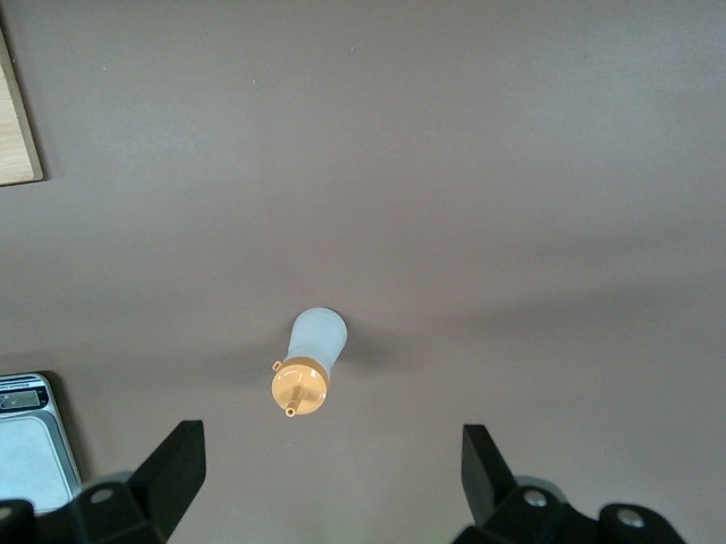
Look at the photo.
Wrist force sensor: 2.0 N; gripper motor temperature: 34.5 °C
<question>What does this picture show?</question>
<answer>A squeeze bottle stands on a plain grey surface in front of two black gripper fingers, with part of a digital scale and the corner of a wooden board at the left edge.</answer>
<question>checking depth order, point column 488, row 355 or point column 548, row 30 nearer the camera?</question>
<answer>point column 548, row 30</answer>
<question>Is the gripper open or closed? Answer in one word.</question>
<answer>Open</answer>
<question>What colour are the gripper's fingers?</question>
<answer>Black</answer>
<question>Would you say the bottle at pixel column 309, row 365 or point column 275, row 419 is farther from the camera?</question>
<answer>point column 275, row 419</answer>
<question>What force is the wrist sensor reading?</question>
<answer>2.0 N</answer>
<question>Say how far point column 114, row 320 is from point column 488, row 355. (Unit: cm) A rough figure will do.</question>
<answer>50</answer>
<question>Compute the norm of the vector from the bottle at pixel column 309, row 365 to point column 315, row 150. (Unit: cm) A rough figure will do.</question>
<answer>26</answer>
